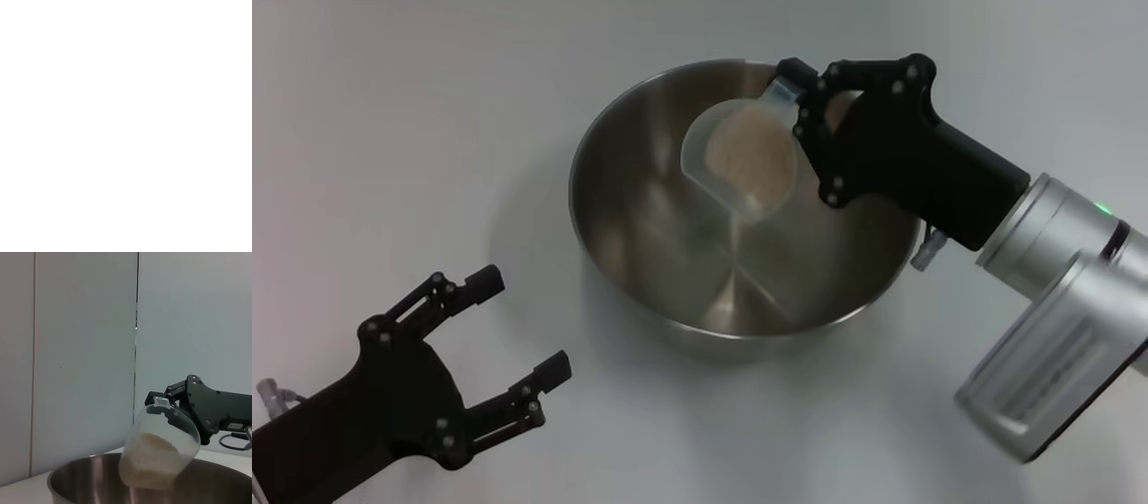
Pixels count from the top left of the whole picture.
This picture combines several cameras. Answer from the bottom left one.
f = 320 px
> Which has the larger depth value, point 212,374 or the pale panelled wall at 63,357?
point 212,374
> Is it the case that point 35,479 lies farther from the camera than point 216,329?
no
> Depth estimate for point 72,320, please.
68 centimeters
